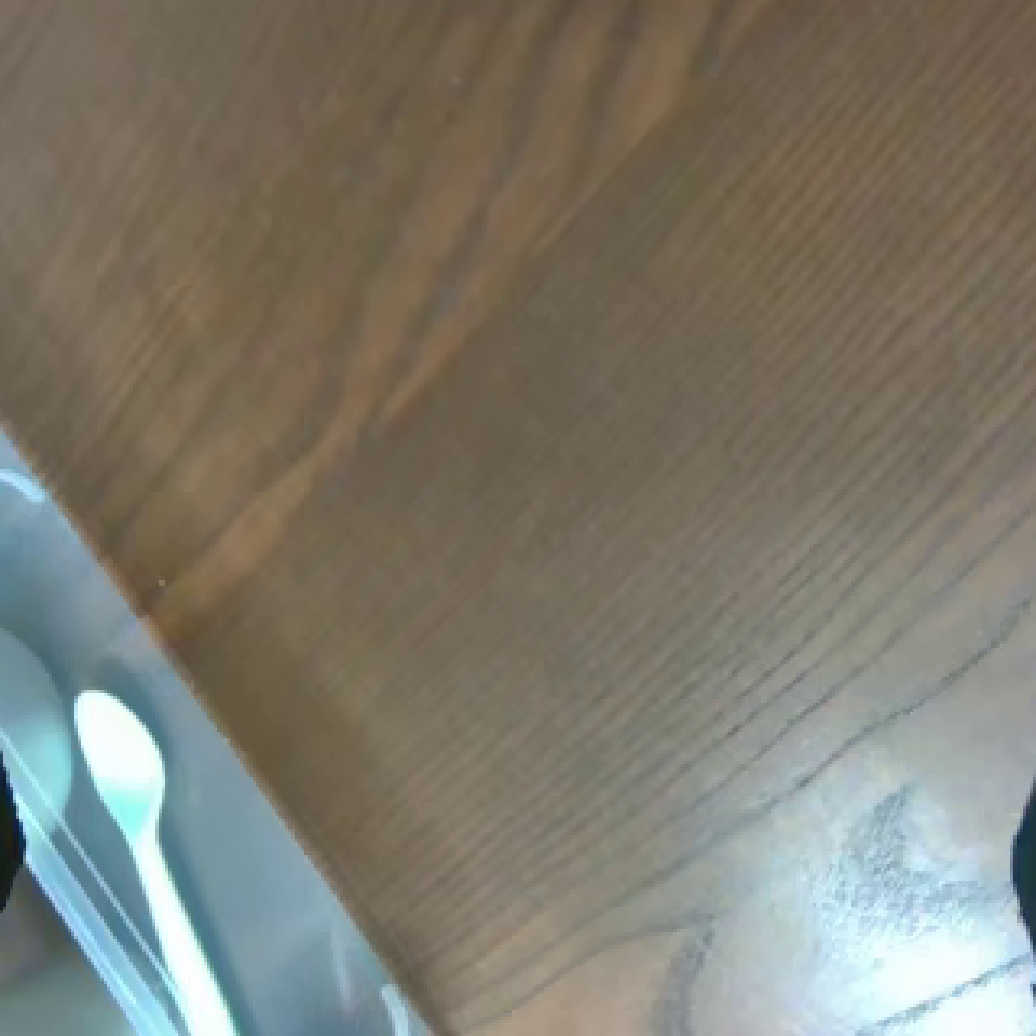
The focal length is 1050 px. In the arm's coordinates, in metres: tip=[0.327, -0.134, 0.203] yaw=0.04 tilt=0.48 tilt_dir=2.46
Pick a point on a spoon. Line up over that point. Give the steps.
Spoon: pixel (127, 765)
Spot straight below the gripper: (783, 489)
Gap right in the picture ≈ -0.232 m
Gap up in the picture ≈ -0.118 m
Picture right, in the arm's axes = (cos(yaw), sin(yaw)) = (cos(0.04), sin(0.04)) = (0.999, 0.040)
Picture up, in the arm's axes = (-sin(yaw), cos(yaw)) = (-0.040, 0.999)
Move = gap right × picture right + gap up × picture up = -0.232 × (0.999, 0.040) + (-0.118) × (-0.040, 0.999) = (-0.227, -0.127) m
New position = tip + move = (0.327, -0.134) + (-0.227, -0.127) = (0.100, -0.261) m
Length of the move = √((-0.227)² + (-0.127)²) = 0.260 m
Lined up to begin with (within 0.02 m)? 0.260 ≥ 0.02, so no
